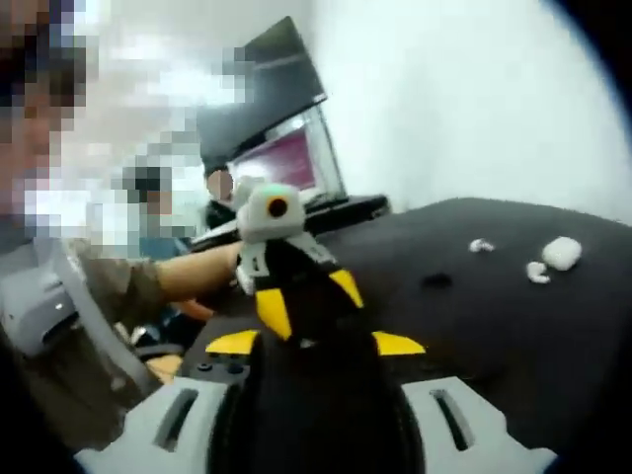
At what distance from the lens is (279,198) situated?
225 mm

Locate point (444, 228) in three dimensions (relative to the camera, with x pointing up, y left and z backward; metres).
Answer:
(0.019, -0.245, -0.345)

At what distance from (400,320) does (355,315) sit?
0.05 metres

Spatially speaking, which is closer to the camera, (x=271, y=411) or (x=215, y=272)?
(x=271, y=411)

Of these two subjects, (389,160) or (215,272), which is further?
(389,160)

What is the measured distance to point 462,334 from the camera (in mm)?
115

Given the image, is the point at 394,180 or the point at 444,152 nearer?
the point at 444,152

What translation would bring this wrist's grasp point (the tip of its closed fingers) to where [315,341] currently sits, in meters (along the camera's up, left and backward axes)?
(-0.035, 0.012, -0.041)

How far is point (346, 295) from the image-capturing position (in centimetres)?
18.4

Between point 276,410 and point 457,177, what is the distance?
2.504 feet

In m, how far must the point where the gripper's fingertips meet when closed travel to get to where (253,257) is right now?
0.12

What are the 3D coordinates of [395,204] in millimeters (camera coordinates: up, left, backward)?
(199, -470, -1169)

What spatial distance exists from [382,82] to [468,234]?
2.881 ft

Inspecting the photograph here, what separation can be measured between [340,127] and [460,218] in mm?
1634

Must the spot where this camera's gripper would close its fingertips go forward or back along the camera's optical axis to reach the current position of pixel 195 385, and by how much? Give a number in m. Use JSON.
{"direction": "back", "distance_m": 0.079}

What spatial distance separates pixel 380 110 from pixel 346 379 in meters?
1.14

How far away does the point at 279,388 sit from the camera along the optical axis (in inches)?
4.78

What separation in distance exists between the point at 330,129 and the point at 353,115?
794 mm

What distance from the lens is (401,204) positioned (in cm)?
109.0

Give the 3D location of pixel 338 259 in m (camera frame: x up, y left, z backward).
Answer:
(-0.037, -0.039, -0.371)

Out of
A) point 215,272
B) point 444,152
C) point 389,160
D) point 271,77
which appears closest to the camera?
point 215,272

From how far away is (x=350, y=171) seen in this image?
73.90 inches

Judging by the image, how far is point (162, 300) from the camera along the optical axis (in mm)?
284

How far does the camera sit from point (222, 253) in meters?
0.32

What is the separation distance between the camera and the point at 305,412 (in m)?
0.10

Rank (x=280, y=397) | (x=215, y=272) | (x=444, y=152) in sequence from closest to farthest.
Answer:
(x=280, y=397) → (x=215, y=272) → (x=444, y=152)

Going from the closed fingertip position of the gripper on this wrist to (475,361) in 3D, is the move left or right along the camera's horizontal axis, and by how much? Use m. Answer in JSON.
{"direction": "right", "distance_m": 0.091}
